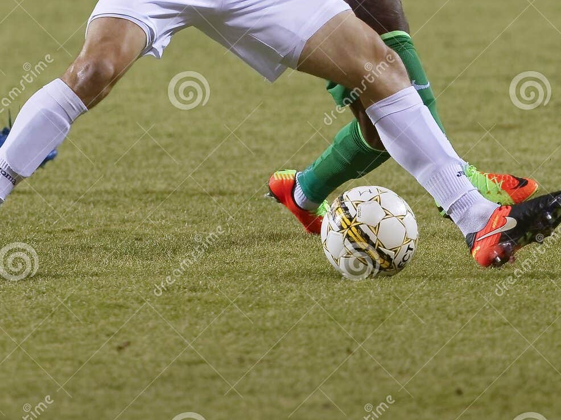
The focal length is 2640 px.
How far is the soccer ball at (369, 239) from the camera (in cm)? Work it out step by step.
Edge pixels: (320, 233), (418, 233)
Real span ≈ 30.5 cm
Span in the image = 418 - 320 = 98 px
Depth = focal length * real span / span in the image = 2640 * 30.5 / 98 = 821.6 cm
